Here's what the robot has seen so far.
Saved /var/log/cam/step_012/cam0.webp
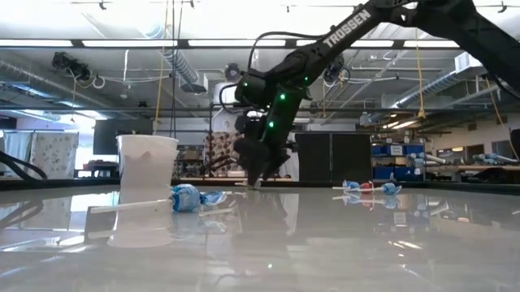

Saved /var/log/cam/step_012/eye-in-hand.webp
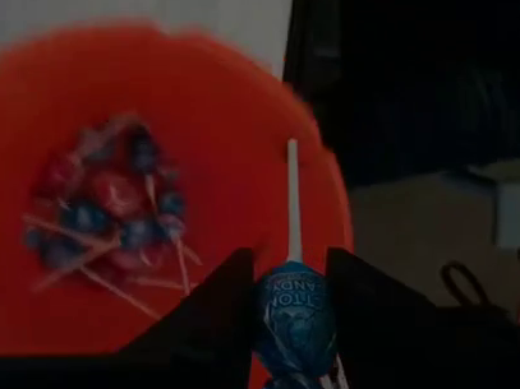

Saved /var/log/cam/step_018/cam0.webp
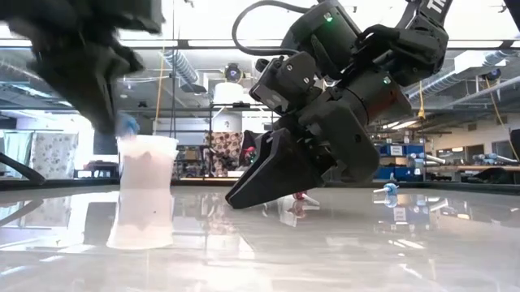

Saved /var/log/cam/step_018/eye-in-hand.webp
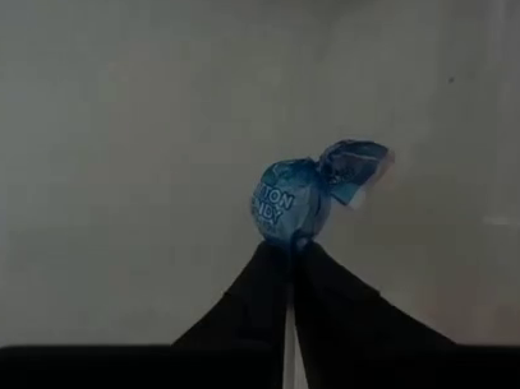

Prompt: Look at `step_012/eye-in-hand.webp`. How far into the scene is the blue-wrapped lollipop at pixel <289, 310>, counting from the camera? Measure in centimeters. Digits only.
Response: 9.1

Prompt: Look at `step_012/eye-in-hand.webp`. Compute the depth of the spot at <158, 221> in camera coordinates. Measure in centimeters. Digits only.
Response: 26.9

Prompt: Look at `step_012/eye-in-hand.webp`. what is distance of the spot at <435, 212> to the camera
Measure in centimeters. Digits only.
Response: 133.5

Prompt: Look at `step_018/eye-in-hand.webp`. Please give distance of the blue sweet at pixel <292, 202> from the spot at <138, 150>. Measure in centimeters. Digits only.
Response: 11.5

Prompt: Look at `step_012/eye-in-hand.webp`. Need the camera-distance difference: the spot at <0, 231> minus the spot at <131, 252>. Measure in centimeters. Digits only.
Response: -5.2

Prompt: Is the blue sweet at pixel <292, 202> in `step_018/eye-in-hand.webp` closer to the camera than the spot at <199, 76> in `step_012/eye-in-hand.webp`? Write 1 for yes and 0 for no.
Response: 1

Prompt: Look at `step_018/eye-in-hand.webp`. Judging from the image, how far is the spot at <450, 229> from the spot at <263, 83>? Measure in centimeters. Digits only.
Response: 9.9

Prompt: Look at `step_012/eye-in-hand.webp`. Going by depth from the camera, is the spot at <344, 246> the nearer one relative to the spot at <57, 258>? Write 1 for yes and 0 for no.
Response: 1

